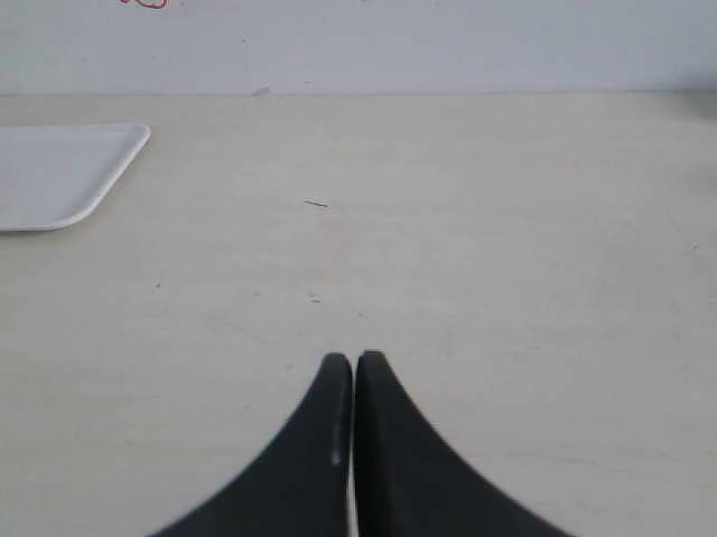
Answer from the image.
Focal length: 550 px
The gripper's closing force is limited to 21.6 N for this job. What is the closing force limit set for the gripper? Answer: The closing force limit is 21.6 N.
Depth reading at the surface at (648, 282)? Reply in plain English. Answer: The depth at the surface at (648, 282) is 14.4 in.
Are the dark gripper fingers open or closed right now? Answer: The gripper is closed, with its two fingertips nearly touching.
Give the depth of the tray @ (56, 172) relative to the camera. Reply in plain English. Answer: From where the picture was taken, the tray @ (56, 172) is about 21.3 in away.
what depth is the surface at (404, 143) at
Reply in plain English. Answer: From the lens, the surface at (404, 143) is about 21.7 in away.
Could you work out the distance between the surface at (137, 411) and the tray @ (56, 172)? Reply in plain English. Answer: The Euclidean distance from the surface at (137, 411) to the tray @ (56, 172) measures 13.0 in.
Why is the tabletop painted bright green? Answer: The tabletop isn't bright green; it's a pale beige with a few small dark marks.
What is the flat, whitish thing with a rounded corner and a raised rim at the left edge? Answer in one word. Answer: Tray
